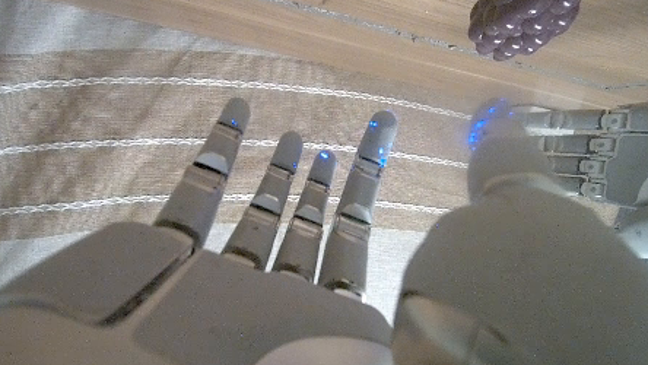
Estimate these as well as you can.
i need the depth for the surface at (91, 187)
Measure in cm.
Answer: 62 centimeters
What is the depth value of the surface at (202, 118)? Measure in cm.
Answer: 65 centimeters
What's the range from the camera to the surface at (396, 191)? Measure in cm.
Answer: 74 centimeters
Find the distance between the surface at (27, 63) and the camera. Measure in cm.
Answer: 57 centimeters
